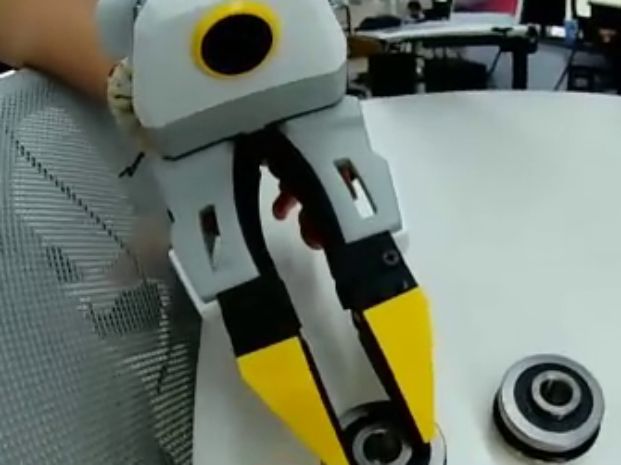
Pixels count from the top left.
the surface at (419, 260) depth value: 22 cm
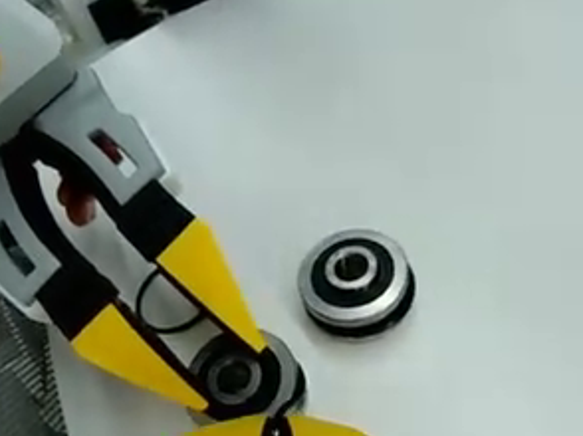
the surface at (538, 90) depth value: 23 cm
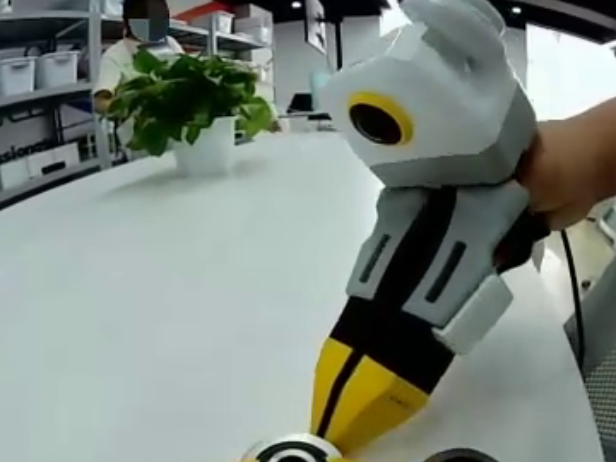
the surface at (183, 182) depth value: 73 cm
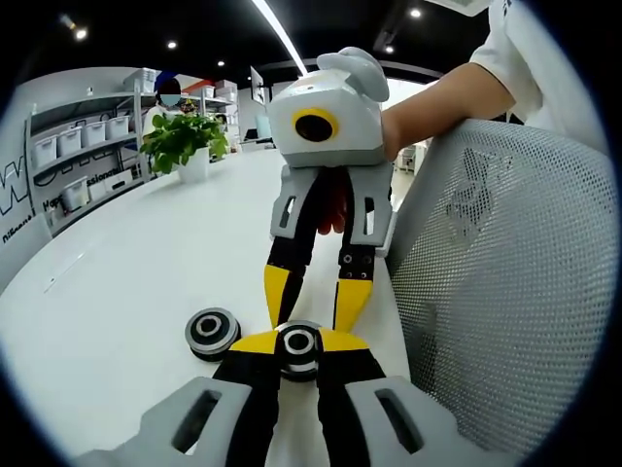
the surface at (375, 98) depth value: 11 cm
